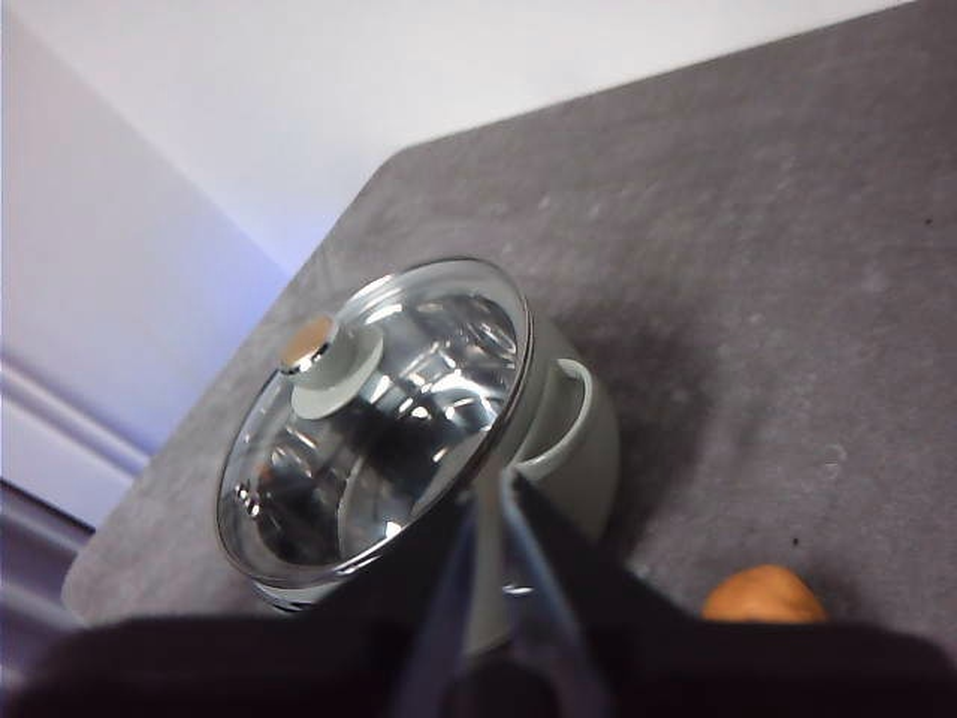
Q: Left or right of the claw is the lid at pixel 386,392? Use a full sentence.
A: With respect to the fingers, the lid at pixel 386,392 is located on the left.
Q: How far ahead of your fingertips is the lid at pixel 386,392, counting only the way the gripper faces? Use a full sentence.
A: The gripper's remaining advance to be level with the lid at pixel 386,392 is 34.0 centimetres.
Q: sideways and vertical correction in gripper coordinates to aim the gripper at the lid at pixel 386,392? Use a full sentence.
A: To line the gripper up with the lid at pixel 386,392 in its own frame, it should move 7.6 centimetres to the left and 13.3 centimetres down.
